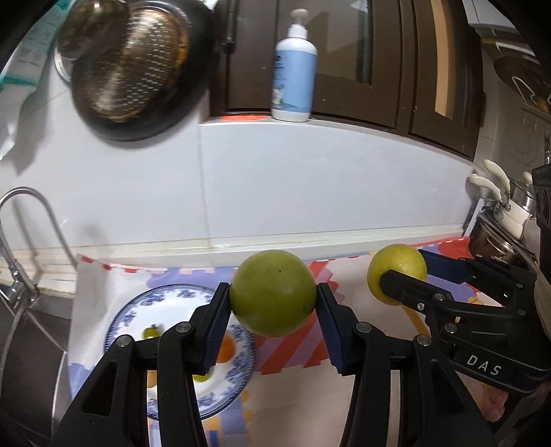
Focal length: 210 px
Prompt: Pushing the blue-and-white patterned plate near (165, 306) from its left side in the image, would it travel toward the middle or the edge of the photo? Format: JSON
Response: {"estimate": "the middle"}

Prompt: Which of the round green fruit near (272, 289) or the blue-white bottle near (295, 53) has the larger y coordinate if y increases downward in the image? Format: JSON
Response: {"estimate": "the round green fruit"}

